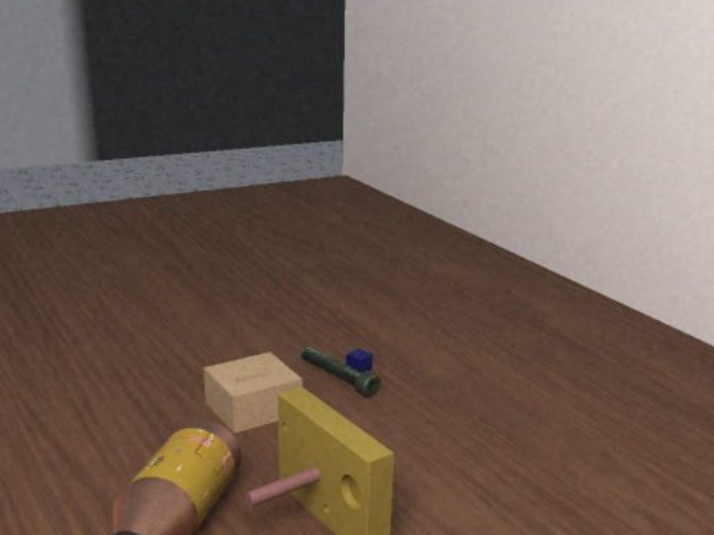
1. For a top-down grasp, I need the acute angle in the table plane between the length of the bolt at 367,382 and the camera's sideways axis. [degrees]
47
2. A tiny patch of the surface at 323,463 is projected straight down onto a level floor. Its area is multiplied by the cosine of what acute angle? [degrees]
89
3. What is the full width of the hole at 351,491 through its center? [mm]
26
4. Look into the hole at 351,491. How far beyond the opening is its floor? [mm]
7
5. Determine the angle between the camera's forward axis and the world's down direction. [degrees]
70
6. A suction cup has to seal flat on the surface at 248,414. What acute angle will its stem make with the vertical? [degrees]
90
